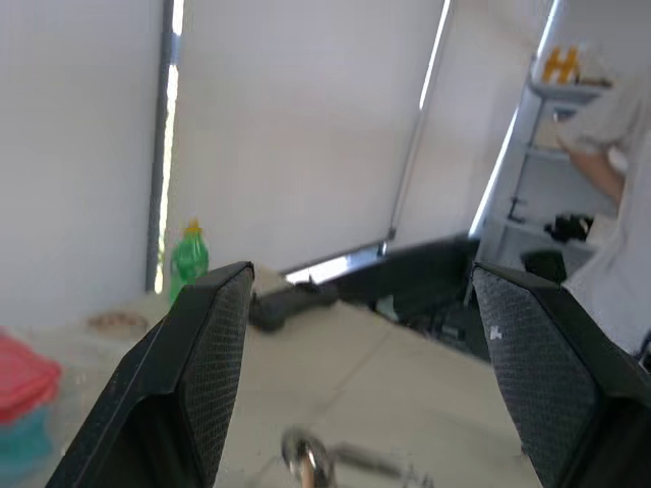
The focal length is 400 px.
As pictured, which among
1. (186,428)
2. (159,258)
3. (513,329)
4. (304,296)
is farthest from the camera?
(159,258)

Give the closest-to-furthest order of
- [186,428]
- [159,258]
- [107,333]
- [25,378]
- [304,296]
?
[186,428]
[25,378]
[107,333]
[304,296]
[159,258]

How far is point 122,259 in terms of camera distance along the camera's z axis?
91.5 centimetres

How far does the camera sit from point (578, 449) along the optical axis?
0.064 m

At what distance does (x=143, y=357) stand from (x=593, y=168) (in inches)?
43.50

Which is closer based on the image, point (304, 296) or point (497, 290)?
point (497, 290)

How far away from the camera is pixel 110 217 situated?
854mm

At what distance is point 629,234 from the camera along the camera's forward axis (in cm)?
87.2

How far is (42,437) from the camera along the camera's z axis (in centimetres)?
36.5

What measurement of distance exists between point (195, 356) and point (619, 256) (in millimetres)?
1063

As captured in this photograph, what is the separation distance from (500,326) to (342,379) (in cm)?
53.6

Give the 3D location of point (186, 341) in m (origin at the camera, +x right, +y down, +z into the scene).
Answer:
(-0.023, 0.016, 0.067)

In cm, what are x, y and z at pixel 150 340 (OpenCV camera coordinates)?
(-3.0, 1.6, 6.8)

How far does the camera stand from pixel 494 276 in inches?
3.71

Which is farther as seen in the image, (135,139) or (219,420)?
(135,139)

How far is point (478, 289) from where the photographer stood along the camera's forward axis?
10.4 centimetres

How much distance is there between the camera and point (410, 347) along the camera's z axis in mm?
751

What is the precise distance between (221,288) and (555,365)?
64 millimetres

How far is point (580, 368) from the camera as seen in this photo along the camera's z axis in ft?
0.206

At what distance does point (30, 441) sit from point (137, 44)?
0.723 m

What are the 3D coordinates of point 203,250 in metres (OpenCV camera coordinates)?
(-0.202, 0.008, 0.665)

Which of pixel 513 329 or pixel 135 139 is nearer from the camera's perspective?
pixel 513 329

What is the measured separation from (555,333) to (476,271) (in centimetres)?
3.6
